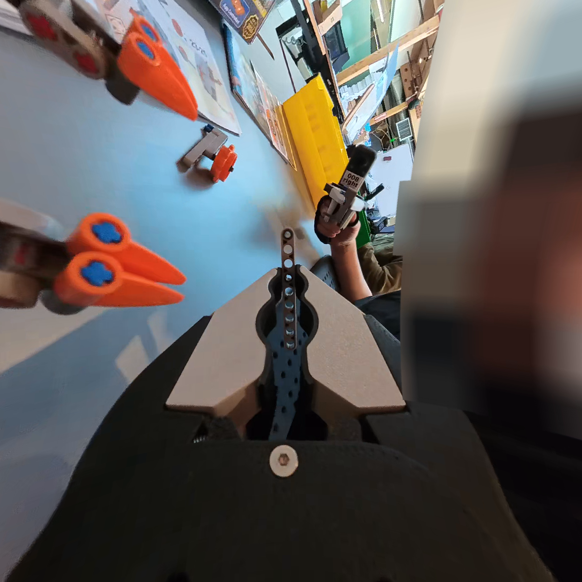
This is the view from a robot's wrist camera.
What distance separates the point at (188,217) from the camera? Use inches. Just the number.

8.3

What distance separates the point at (277,121) from the camera? Use inches. Just the number.

20.2

What distance separates the point at (508,524) from the camera? Use inches. Just the number.

1.8

What distance separates the point at (371,326) from the camera? Use inches. Just the number.

3.6

What distance separates the point at (334,30) from the camera? Use inches. Just the number.

162.2

What distance separates the point at (217,121) from the camera? Use inches. Just the number.

11.4

